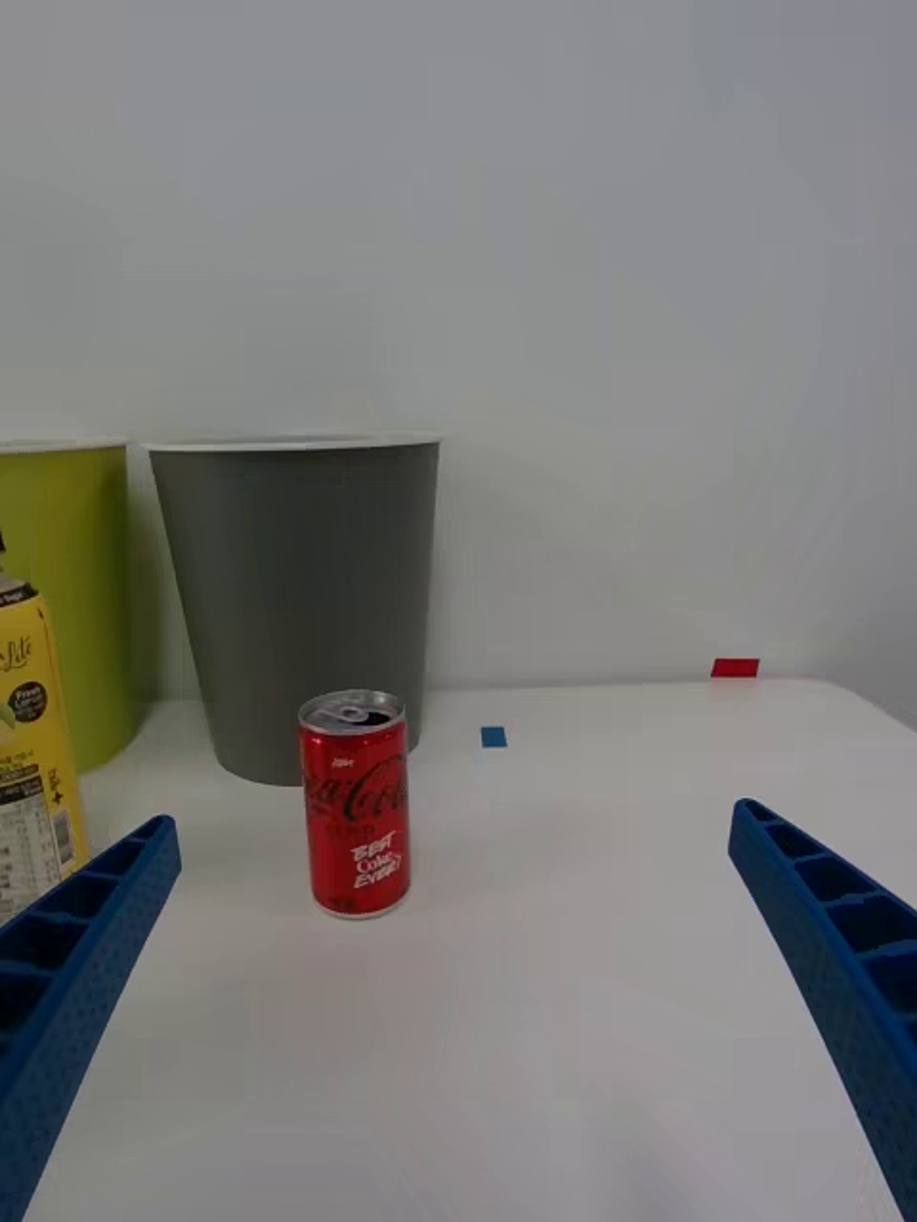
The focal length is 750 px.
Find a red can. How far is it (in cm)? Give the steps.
Position in the image: (356, 802)
Edge pixels: (353, 692), (357, 917)
Size in pixels = √((357 − 353)² + (917 − 692)²) = 225 px
Physical size ≈ 11.3 cm
Depth = focal length × physical size ÷ size in pixels = 750 × 11.3 ÷ 225 = 37.7 cm
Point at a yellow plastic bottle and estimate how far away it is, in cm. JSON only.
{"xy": [29, 757], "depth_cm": 35.7}
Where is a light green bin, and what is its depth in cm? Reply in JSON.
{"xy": [69, 590], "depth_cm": 49.2}
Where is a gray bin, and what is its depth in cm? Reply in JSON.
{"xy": [297, 602], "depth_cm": 47.3}
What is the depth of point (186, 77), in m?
0.54
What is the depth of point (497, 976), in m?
0.34
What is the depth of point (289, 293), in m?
0.59
